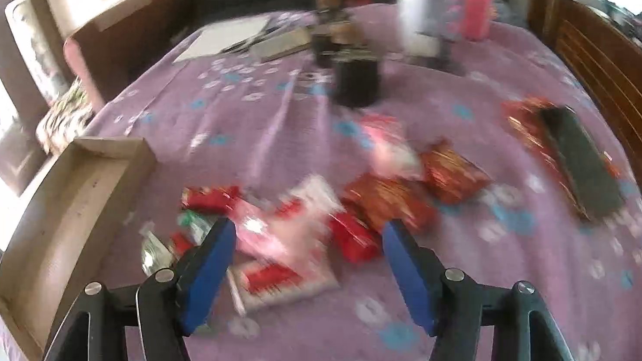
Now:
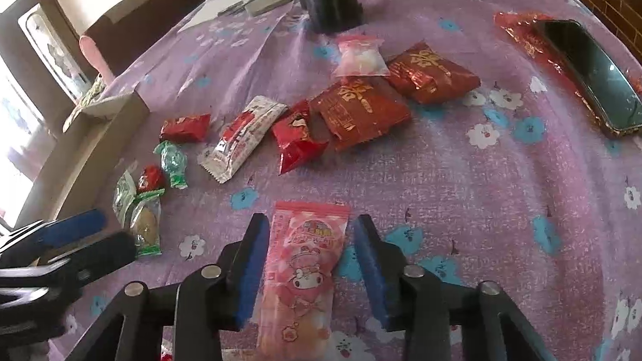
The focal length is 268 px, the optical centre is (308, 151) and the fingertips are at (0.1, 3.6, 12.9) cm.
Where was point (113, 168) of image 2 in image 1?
[123, 222]
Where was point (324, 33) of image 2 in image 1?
[345, 106]
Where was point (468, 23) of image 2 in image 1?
[479, 110]
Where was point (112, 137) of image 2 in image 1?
[123, 189]
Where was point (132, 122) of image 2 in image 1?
[140, 172]
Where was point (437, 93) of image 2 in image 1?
[460, 196]
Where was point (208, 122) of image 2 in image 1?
[238, 195]
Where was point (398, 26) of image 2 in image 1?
[417, 109]
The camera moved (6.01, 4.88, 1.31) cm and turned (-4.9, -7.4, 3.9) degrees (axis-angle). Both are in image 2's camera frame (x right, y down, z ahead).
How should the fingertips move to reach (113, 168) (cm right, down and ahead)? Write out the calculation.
Match in image 1: (123, 222)
Lens distortion: too large to triangulate
Depth by eye ≈ 24.6 cm
Right of the camera ≈ -22.2 cm
Down from the camera ≈ 1.9 cm
Offset = (right, down, depth) − fingertips = (-22.2, 1.9, 24.6) − (0.1, 3.6, 12.9) = (-22.3, -1.7, 11.7) cm
Between the fingers? no
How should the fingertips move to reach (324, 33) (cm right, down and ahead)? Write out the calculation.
Match in image 1: (345, 106)
Lens distortion: small
Corrected for the turn = (345, 106) rotated by (4.9, 7.4, -3.9) degrees = (378, 77)
Shift in x = 378 − 324 = 54 px
Pixels from centre = 378 − 308 = 70 px
Depth = (focal length × move right − pixels from centre × move ahead) ÷ shift = (268 × 6.01 − 70 × 1.31) ÷ 54 = (1610.68 − 91.7) ÷ 54 = 1518.98 ÷ 54 = 28.1 cm
Right of the camera ≈ 1.8 cm
Down from the camera ≈ -13.2 cm
Offset = (right, down, depth) − fingertips = (1.8, -13.2, 28.1) − (0.1, 3.6, 12.9) = (1.7, -16.8, 15.2) cm
Between the fingers? no
